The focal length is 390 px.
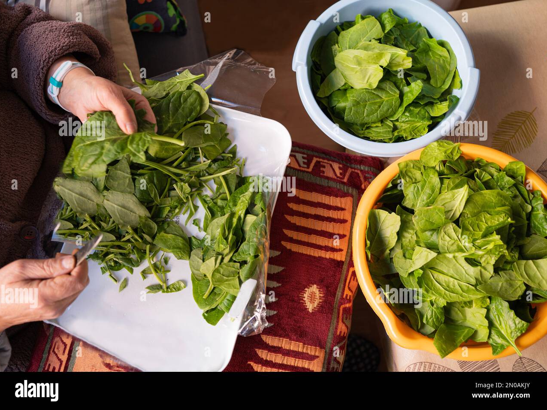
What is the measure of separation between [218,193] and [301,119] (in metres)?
0.64

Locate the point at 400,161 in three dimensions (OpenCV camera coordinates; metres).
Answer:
(0.21, -0.07, 0.63)

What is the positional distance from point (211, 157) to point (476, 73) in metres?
0.48

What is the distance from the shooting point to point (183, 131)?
671 mm

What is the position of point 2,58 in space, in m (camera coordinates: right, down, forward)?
(-0.52, -0.28, 0.75)

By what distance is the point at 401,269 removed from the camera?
598 millimetres

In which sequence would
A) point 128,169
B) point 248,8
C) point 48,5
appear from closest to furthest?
point 128,169
point 48,5
point 248,8

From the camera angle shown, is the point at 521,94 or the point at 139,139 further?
the point at 521,94

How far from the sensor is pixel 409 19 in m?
0.73

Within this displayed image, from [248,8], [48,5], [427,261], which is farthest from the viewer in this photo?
[248,8]

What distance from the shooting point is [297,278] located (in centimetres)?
80

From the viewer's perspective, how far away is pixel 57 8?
32.3 inches

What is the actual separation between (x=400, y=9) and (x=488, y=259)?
0.48 meters

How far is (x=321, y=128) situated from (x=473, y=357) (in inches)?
17.2

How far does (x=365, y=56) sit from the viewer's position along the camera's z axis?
0.65 metres

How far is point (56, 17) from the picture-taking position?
0.82 metres

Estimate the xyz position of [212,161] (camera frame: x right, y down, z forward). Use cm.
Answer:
(-11, -8, 72)

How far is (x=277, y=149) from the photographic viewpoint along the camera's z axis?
734 mm

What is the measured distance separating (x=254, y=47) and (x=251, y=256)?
91 centimetres

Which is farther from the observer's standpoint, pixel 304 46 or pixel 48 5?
pixel 48 5

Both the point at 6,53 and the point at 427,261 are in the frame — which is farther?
the point at 6,53

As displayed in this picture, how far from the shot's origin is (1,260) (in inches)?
28.7

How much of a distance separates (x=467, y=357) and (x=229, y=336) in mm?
385
